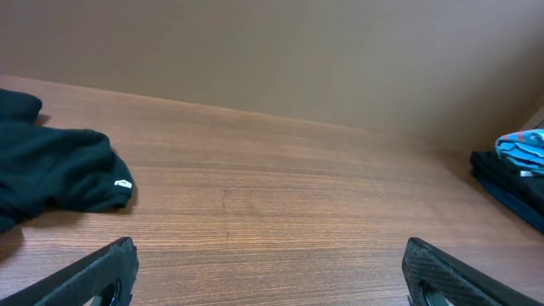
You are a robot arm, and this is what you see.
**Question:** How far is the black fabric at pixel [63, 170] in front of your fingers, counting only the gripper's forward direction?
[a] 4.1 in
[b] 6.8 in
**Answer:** b

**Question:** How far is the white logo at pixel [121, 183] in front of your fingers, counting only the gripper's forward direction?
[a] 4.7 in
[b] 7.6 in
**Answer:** b

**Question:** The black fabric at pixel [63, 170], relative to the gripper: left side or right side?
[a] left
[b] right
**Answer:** a

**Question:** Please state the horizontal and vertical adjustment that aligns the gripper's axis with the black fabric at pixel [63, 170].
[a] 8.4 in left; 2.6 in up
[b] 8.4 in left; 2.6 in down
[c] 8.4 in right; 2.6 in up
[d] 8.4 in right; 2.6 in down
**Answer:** b

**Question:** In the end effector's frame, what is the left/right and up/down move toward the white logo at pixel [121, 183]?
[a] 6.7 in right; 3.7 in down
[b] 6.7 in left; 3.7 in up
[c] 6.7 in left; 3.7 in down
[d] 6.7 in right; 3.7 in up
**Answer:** c

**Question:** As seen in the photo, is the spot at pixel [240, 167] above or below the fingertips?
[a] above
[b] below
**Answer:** a

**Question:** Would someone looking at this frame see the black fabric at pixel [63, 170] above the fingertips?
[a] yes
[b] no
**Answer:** a

